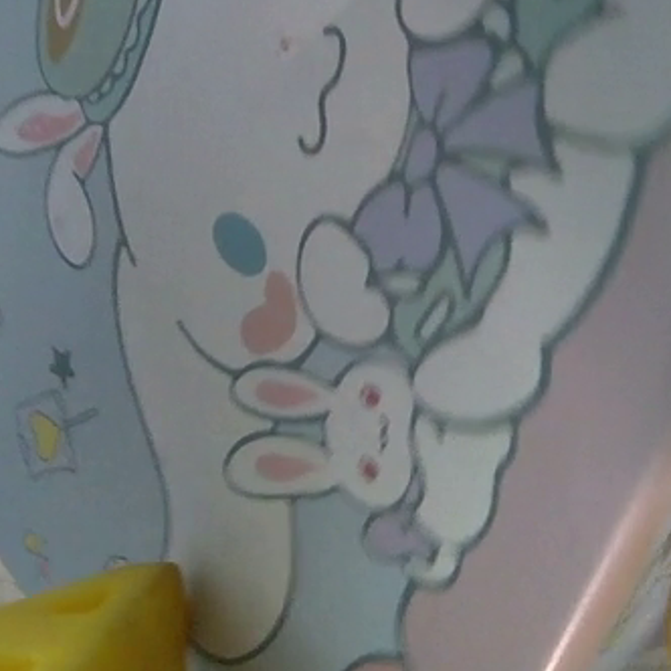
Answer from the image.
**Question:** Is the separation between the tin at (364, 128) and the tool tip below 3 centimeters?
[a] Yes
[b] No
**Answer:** b

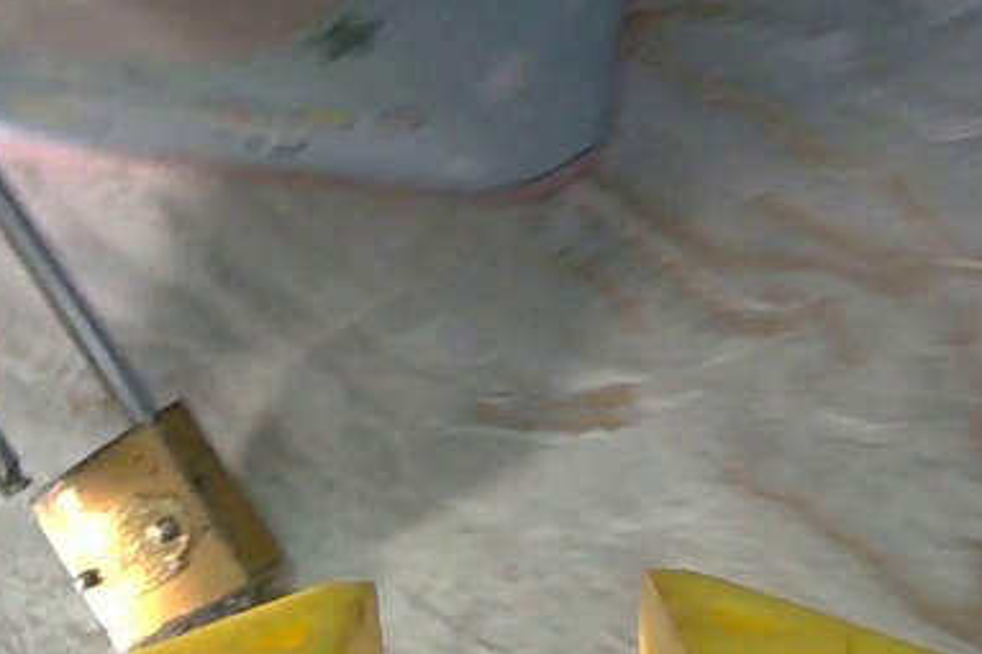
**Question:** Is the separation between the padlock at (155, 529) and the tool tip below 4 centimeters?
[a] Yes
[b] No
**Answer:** b

